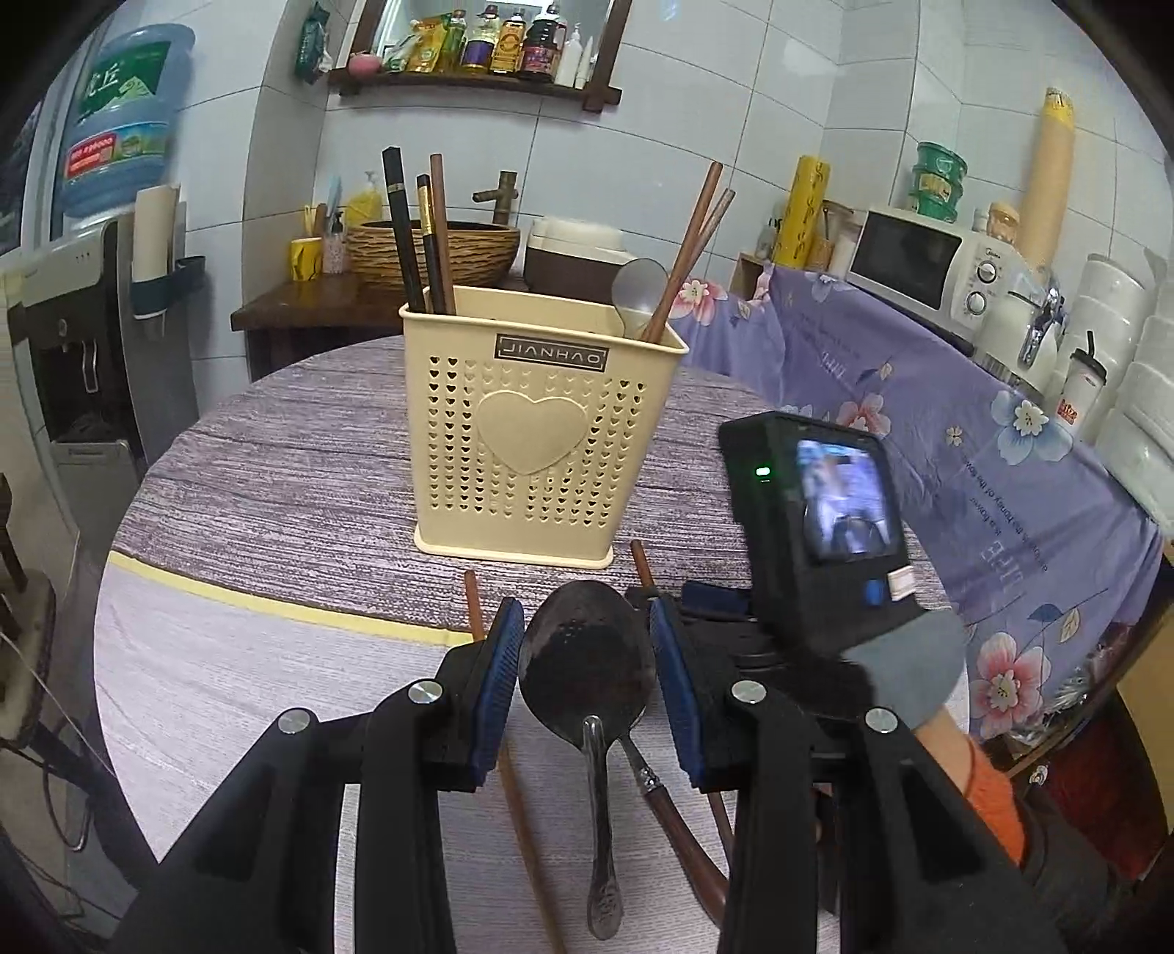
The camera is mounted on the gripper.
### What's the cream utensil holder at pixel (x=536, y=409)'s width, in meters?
0.127 meters

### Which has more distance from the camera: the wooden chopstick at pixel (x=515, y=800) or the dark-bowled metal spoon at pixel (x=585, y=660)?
The wooden chopstick

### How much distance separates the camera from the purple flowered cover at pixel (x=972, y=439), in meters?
0.544 meters

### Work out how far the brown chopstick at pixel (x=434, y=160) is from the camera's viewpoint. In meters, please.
0.198 meters

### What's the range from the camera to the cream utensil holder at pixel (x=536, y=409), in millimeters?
220 millimeters

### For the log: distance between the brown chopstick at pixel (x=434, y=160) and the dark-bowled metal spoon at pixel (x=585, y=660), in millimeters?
267 millimeters

